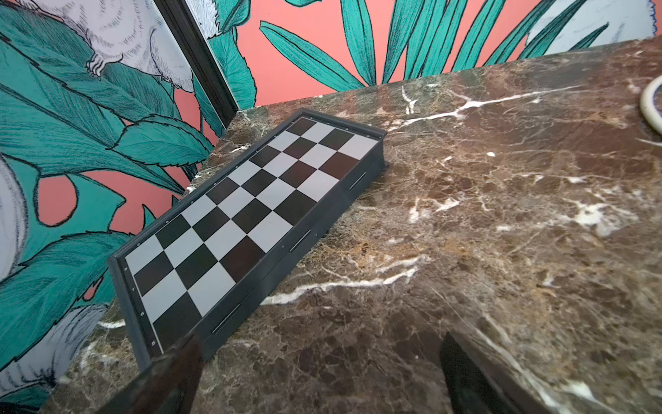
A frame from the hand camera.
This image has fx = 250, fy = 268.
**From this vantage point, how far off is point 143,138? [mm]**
324 mm

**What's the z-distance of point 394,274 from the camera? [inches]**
7.4 in

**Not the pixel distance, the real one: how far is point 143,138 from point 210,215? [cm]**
20.1 cm

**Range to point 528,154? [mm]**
230 mm

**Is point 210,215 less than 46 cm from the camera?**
yes

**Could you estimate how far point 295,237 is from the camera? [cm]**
19.8 cm

